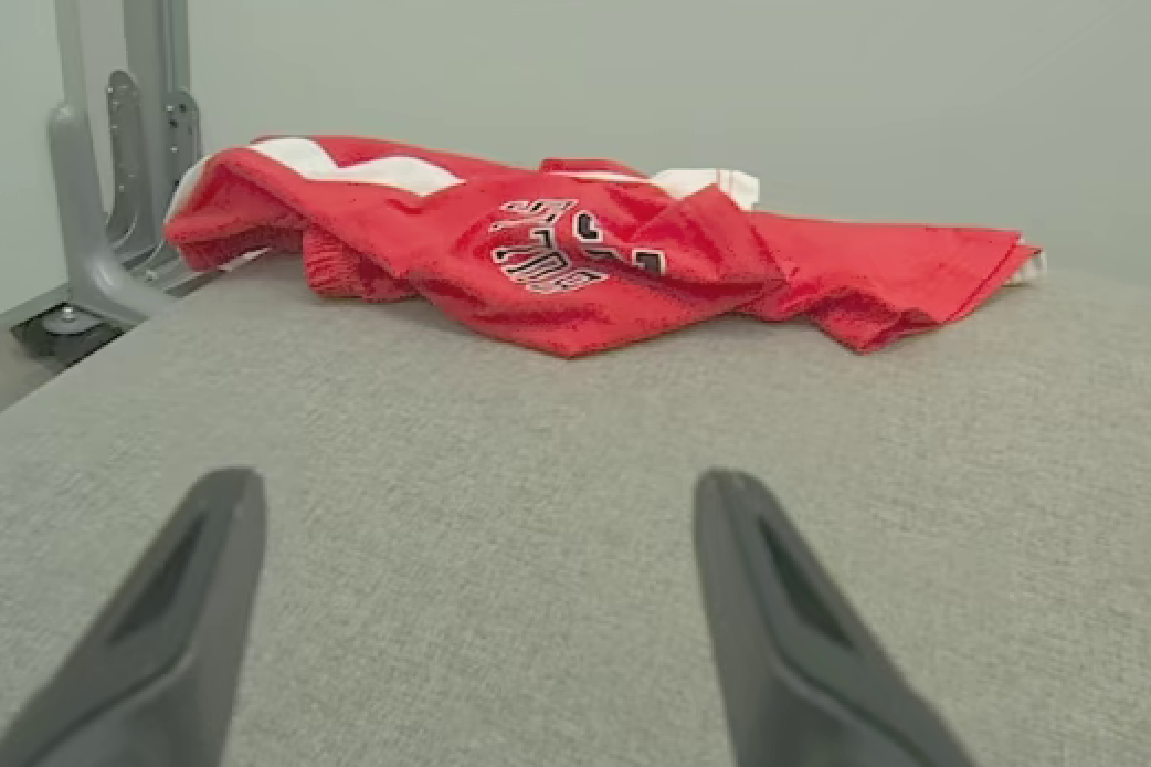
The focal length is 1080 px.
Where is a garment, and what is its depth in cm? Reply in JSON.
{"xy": [577, 255], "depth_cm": 39.7}
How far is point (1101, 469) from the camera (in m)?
0.335
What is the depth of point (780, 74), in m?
0.809
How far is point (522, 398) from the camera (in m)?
0.356
